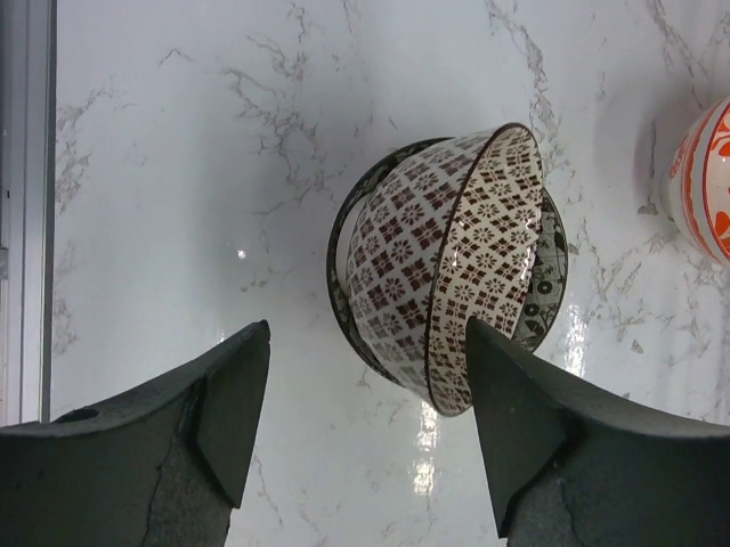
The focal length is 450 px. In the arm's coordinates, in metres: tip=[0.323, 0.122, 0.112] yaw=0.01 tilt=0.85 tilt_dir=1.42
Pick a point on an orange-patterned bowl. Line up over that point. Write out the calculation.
Orange-patterned bowl: pixel (696, 185)
Where the gripper would land: (360, 325)
Error right in the picture ≈ 0.186 m
Error up in the picture ≈ 0.062 m
Picture right, in the arm's axes = (cos(yaw), sin(yaw)) = (cos(0.01), sin(0.01)) = (1.000, 0.010)
Picture up, in the arm's axes = (-sin(yaw), cos(yaw)) = (-0.010, 1.000)
Move = error right · picture right + error up · picture up = 0.186 · (1.000, 0.010) + 0.062 · (-0.010, 1.000) = (0.185, 0.064) m
Target = tip + move = (0.323, 0.122) + (0.185, 0.064) = (0.508, 0.186) m
Length of the move = √(0.185² + 0.064²) = 0.196 m
Lined up to begin with (within 0.02 m)? 0.196 ≥ 0.02, so no
